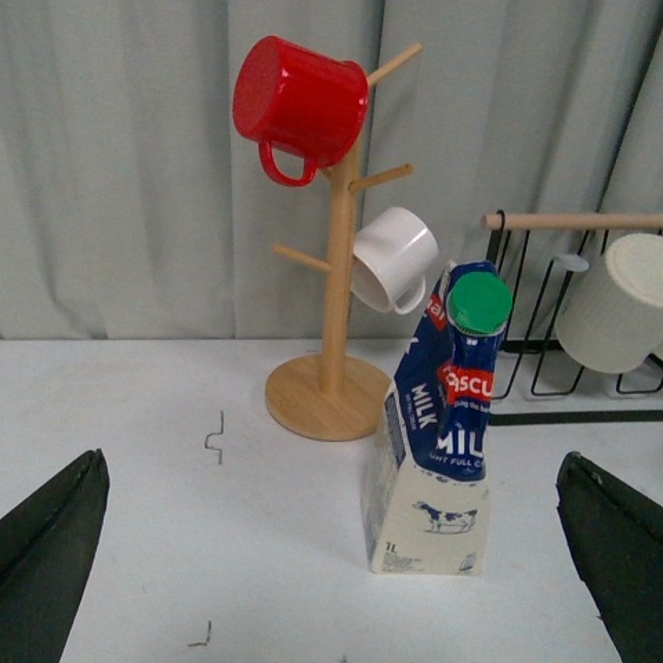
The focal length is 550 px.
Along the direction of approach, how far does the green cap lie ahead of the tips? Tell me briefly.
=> Approx. 16.7 cm.
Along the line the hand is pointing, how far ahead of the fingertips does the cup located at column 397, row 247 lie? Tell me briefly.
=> 35.1 cm or so.
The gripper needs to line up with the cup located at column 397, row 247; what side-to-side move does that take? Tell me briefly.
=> Probably 9.4 cm right.
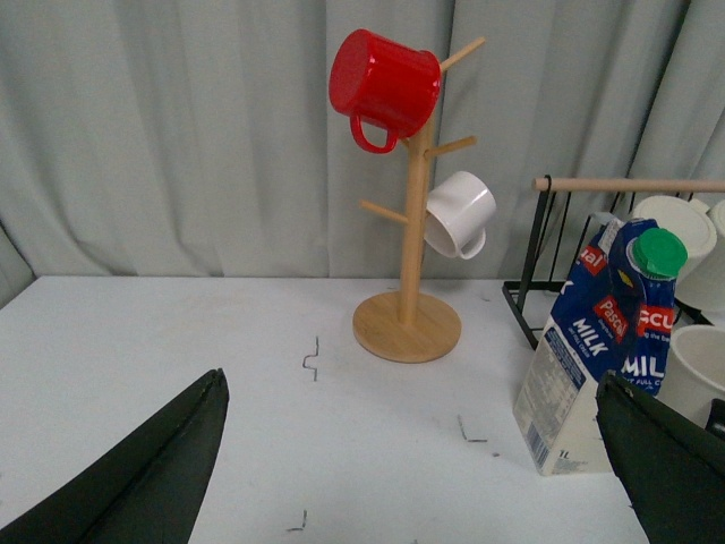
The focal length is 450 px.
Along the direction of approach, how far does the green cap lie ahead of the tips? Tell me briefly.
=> Approx. 16.5 cm.
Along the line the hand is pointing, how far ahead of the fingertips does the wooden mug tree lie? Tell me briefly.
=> 34.0 cm or so.
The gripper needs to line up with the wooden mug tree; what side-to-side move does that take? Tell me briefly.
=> Probably 3.9 cm right.
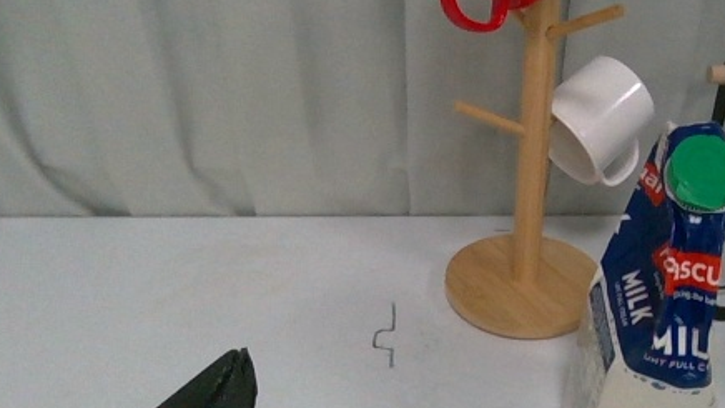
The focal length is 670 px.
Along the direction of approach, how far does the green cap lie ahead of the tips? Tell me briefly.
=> Approx. 16.3 cm.
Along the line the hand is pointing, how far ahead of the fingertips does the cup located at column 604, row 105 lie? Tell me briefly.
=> 35.1 cm or so.
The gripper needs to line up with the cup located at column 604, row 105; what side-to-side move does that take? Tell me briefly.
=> Probably 9.4 cm right.
